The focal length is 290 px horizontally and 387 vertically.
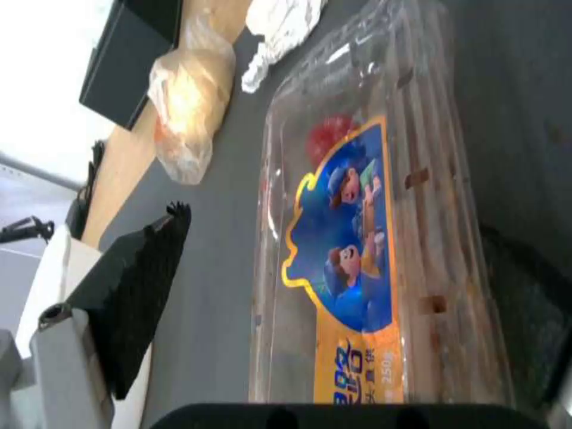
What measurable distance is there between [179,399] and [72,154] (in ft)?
2.672

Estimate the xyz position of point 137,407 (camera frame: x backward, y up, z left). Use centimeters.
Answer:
(-27.0, -14.0, 14.1)

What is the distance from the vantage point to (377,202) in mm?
111

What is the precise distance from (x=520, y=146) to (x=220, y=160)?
22.9 cm

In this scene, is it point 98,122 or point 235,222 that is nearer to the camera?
point 235,222

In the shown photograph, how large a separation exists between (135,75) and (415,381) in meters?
0.577

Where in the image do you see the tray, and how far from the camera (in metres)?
(417, 209), 0.099 metres

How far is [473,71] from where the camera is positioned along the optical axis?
0.131 m

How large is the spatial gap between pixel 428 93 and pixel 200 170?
0.766 ft

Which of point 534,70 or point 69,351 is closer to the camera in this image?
point 69,351

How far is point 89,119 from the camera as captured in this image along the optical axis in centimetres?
74.1

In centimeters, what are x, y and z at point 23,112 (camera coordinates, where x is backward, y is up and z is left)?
(-70.9, 17.8, 64.9)

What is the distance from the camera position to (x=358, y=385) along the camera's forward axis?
0.099 m

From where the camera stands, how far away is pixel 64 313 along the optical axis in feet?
0.225

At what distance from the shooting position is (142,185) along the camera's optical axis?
17.62 inches

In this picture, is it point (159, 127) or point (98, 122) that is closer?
point (159, 127)

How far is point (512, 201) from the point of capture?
109 mm

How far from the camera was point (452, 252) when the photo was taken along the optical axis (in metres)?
0.091
